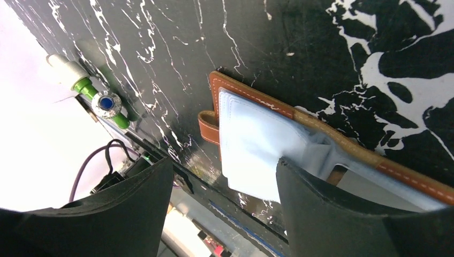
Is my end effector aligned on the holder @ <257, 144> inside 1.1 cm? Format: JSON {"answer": false}
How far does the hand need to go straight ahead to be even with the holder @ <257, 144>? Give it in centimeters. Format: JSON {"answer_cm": 0.6}
